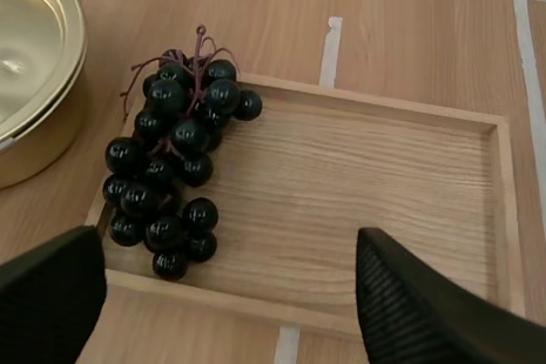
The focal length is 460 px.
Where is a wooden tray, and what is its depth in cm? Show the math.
Position in the image: (331, 163)
Opposite edges: (295, 324), (334, 90)
Apparent size = sqrt((334 - 295)^2 + (324 - 90)^2) = 237 px
True size ≈ 15.7 cm
Distance from the camera = focal length * true size / apparent size = 460 * 15.7 / 237 = 30.5 cm
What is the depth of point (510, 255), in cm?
27.2
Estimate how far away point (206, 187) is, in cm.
30.3
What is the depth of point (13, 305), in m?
0.079
